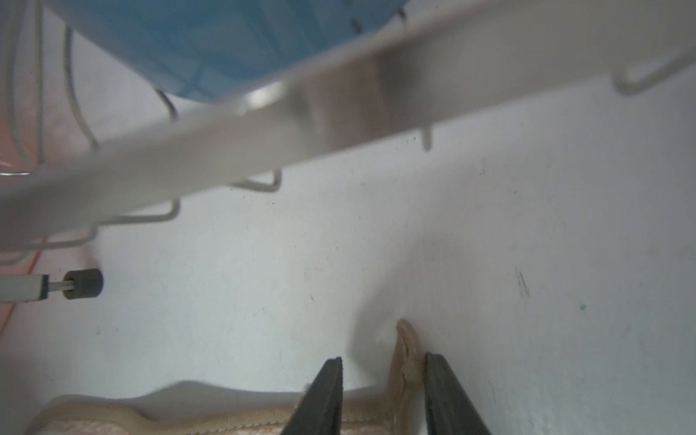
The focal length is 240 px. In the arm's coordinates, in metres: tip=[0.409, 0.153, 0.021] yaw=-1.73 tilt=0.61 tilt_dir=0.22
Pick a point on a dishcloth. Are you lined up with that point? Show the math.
Dishcloth: at (405, 350)
Where the gripper would land, going straight down: (363, 352)
Gap right in the picture ≈ 0.017 m
Gap up in the picture ≈ 0.003 m
Picture right, in the arm's axes = (cos(yaw), sin(yaw)) = (cos(-1.73), sin(-1.73)) = (-0.159, -0.987)
Picture up, in the arm's axes = (-sin(yaw), cos(yaw)) = (0.987, -0.159)
Move = gap right * picture right + gap up * picture up = 0.017 * (-0.159, -0.987) + 0.003 * (0.987, -0.159) = (0.000, -0.017) m
New position = tip + move = (0.409, 0.153) + (0.000, -0.017) = (0.409, 0.136) m
Length of the move = sqrt(0.000^2 + (-0.017)^2) = 0.017 m
Lined up (within 0.02 m)? 0.017 < 0.02, so yes
